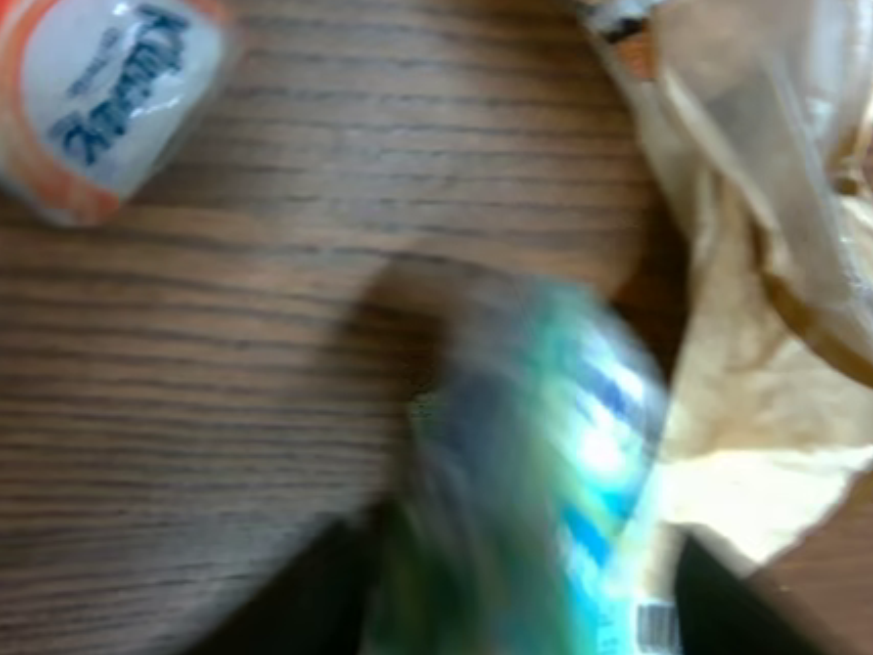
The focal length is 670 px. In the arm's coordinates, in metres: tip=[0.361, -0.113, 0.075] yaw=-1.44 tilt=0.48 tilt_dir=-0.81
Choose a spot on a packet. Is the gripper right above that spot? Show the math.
Packet: at (46, 52)
Spot straight below the gripper: (382, 391)
Gap right in the picture ~ -0.061 m
Gap up in the picture ~ 0.073 m
Picture right, in the arm's axes = (cos(yaw), sin(yaw)) = (cos(-1.44), sin(-1.44)) = (0.130, -0.991)
Picture up, in the arm's axes = (-sin(yaw), cos(yaw)) = (0.991, 0.130)
Move = gap right * picture right + gap up * picture up = -0.061 * (0.130, -0.991) + 0.073 * (0.991, 0.130) = (0.064, 0.070) m
Target = tip + move = (0.361, -0.113) + (0.064, 0.070) = (0.425, -0.043) m
Length of the move = sqrt(0.064**2 + 0.070**2) = 0.095 m
Lined up (within 0.02 m)? 0.095 >= 0.02, so no
